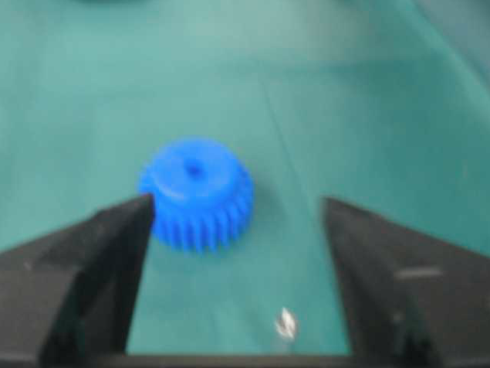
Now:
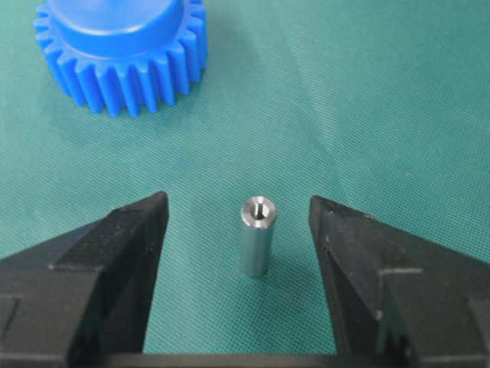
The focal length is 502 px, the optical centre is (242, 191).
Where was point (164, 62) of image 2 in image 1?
[224, 217]
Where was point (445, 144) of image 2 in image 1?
hidden
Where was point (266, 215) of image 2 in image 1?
[292, 328]
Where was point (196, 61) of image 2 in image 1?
[245, 217]
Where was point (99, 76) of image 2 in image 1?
[182, 226]
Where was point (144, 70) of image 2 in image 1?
[212, 223]
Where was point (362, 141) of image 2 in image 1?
hidden
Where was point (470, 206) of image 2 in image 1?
hidden
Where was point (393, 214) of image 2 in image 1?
hidden
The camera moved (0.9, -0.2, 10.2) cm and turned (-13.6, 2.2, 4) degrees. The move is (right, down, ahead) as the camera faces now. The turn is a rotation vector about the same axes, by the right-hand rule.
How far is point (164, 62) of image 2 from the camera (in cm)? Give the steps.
Same point in image 1: (224, 217)
Lens distortion: small
Corrected for the turn = (224, 217) rotated by (13.6, -2.2, -4) degrees = (202, 99)
Shift in x = 202 - 164 = 38 px
Pixels from centre = 202 - 242 = -40 px
Depth = (focal length * move right - pixels from centre * move ahead) / shift = (502 * 0.9 - (-40) * 10.2) / 38 = (451.8 - (-408)) / 38 = 859.8 / 38 = 22.6 cm
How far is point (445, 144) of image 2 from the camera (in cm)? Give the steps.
Same point in image 1: hidden, so can't triangulate
Estimated depth: about 23.4 cm
